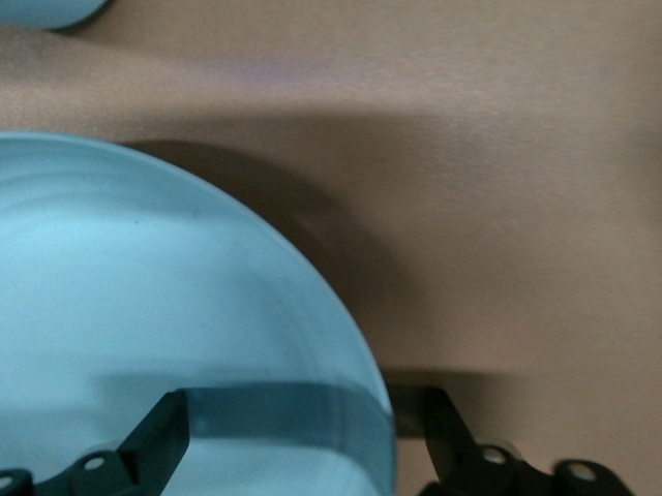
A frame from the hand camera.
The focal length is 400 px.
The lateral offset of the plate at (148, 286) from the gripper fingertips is 5.2 centimeters to the left.
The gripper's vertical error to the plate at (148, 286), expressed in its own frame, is 5.0 centimeters up.
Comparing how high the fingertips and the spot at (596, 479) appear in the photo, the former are higher.
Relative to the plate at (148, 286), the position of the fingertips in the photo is lower.
